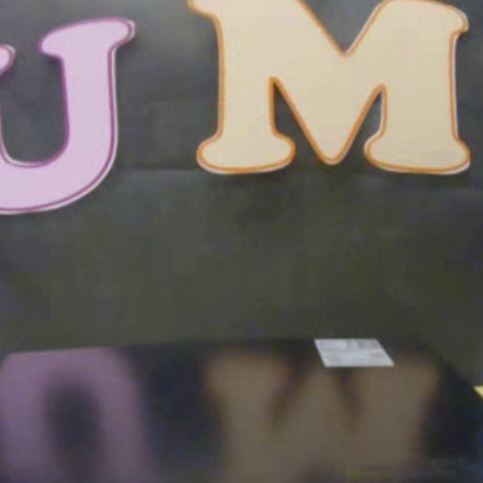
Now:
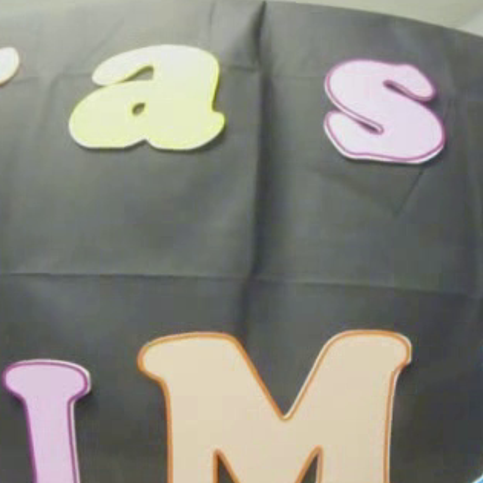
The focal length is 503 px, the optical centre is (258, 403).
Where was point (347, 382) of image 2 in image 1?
[406, 35]
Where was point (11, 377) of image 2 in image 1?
[48, 42]
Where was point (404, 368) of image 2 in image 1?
[461, 35]
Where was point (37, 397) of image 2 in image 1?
[76, 53]
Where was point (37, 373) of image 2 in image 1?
[77, 32]
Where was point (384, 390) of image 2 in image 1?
[444, 48]
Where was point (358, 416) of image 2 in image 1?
[420, 66]
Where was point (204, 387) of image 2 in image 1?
[258, 23]
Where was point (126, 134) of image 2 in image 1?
out of view
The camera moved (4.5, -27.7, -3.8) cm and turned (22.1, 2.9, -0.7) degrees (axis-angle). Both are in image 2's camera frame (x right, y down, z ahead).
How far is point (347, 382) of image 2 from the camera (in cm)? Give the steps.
In image 1: (406, 35)
Lens distortion: too large to triangulate
Estimated depth ≈ 64.8 cm
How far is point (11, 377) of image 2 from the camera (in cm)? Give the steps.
In image 1: (48, 42)
Lens distortion: too large to triangulate
Estimated depth ≈ 61.0 cm
